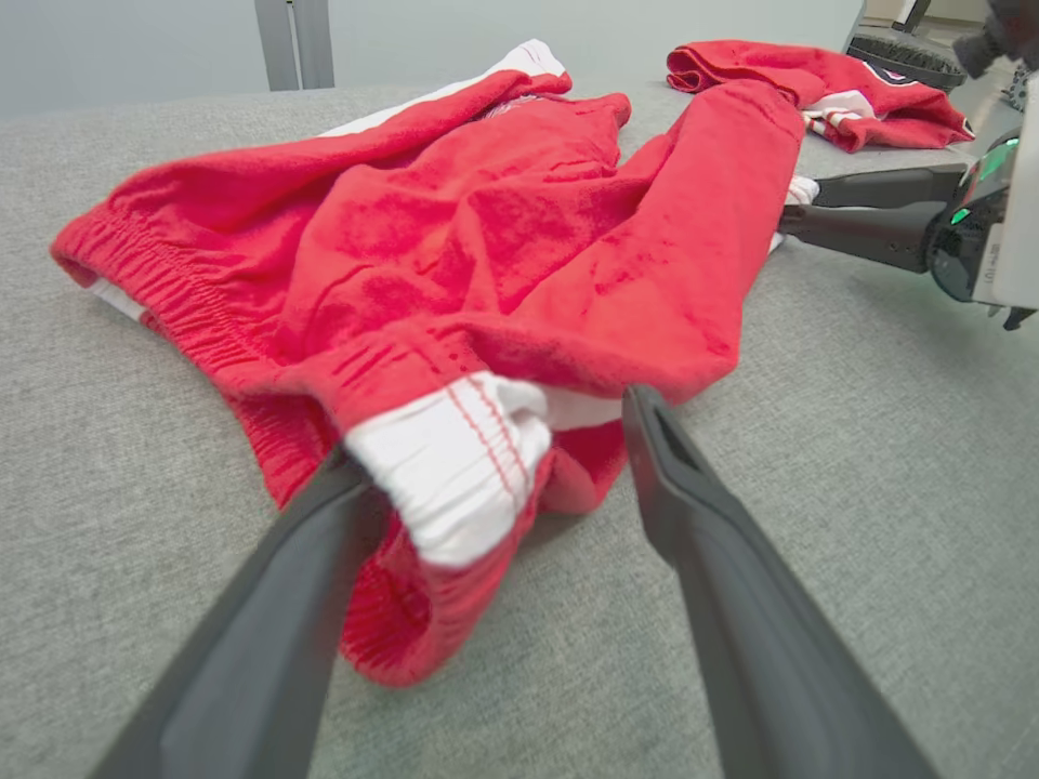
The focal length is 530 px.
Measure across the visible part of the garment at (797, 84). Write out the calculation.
Physical size ≈ 23.6 cm
Edges: (686, 44), (953, 142)
Apparent size = sqrt((953 - 686)^2 + (142 - 44)^2) = 284 px
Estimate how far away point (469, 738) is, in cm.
11.1
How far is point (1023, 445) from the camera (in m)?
0.198
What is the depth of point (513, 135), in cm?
24.8
